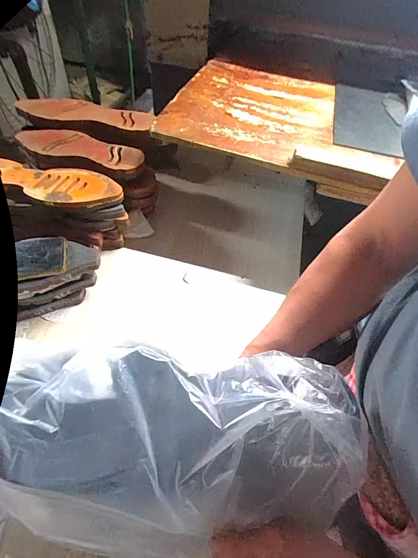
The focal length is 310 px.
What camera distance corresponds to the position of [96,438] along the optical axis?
0.636 ft

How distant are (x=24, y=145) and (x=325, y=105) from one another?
0.662m

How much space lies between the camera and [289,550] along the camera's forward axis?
0.263 meters

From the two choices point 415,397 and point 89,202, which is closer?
point 415,397

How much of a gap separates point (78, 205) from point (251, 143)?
1.112ft

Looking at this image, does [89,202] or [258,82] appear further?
[258,82]

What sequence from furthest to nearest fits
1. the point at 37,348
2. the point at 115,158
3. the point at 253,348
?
the point at 115,158 → the point at 37,348 → the point at 253,348

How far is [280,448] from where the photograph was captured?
0.223 meters

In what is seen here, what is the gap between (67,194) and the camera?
1.766 ft

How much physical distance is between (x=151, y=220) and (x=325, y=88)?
0.530 metres

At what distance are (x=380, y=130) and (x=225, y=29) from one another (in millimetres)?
607

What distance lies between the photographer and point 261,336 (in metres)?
0.367

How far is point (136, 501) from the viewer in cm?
20.8

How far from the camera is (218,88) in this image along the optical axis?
712 millimetres

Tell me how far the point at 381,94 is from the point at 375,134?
19.0 centimetres

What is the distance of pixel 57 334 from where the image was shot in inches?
20.67

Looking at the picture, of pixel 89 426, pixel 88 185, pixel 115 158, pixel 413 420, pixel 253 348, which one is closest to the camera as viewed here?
pixel 89 426

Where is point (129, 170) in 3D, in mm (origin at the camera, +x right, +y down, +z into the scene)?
(-158, -215, 608)

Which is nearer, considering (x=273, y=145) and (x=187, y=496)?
(x=187, y=496)

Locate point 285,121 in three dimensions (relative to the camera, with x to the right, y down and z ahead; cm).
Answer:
(15.8, -32.5, 63.2)

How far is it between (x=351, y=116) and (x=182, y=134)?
1.231 ft

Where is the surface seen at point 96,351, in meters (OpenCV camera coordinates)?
(-0.192, 0.123, 0.523)

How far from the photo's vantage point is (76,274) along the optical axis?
50.9 centimetres
